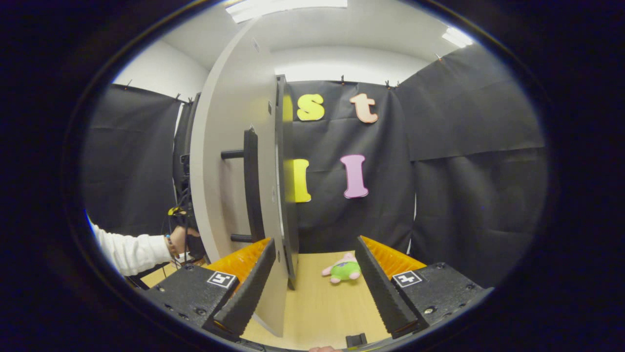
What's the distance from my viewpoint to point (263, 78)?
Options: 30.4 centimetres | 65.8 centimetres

30.4 centimetres

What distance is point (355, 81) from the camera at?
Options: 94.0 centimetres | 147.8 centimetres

94.0 centimetres

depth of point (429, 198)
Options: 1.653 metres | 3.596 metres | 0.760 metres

0.760 metres

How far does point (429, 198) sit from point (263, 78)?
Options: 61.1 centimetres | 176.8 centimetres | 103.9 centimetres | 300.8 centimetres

103.9 centimetres

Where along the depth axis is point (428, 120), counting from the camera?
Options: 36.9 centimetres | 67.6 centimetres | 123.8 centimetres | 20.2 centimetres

67.6 centimetres

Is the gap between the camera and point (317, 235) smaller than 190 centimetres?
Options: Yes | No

Yes

